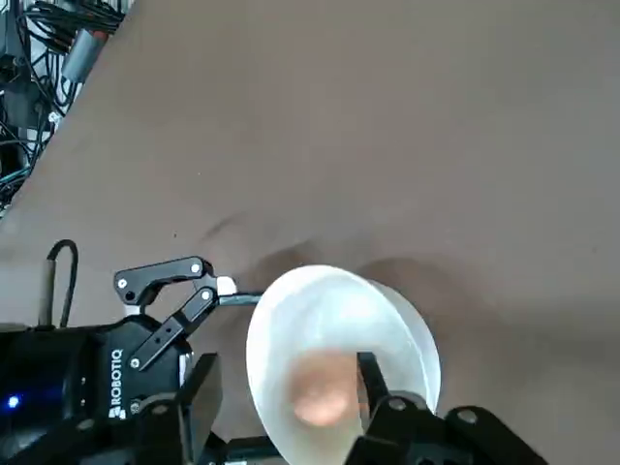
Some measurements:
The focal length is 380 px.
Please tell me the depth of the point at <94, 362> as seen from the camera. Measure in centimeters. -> Roughly 21.8cm from the viewpoint.
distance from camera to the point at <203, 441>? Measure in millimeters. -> Somewhere near 122mm.
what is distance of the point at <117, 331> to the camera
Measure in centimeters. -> Around 22.2cm.
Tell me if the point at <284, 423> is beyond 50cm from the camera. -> no
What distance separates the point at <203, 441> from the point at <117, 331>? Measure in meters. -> That's roughly 0.129m.
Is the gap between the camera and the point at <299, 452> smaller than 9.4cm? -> no
